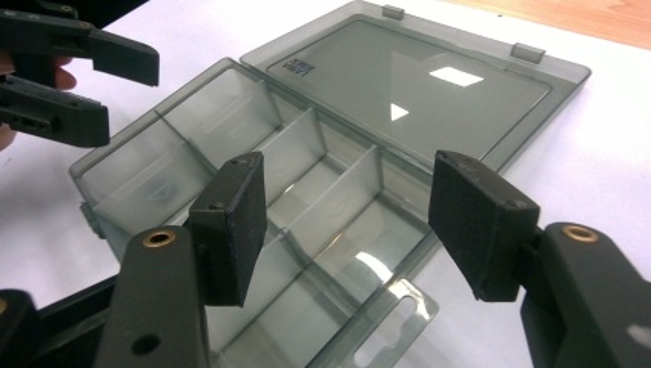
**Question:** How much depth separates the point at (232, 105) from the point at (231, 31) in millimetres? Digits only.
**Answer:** 138

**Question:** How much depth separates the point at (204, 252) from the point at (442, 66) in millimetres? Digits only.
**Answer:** 178

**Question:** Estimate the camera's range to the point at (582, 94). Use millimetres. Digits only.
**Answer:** 209

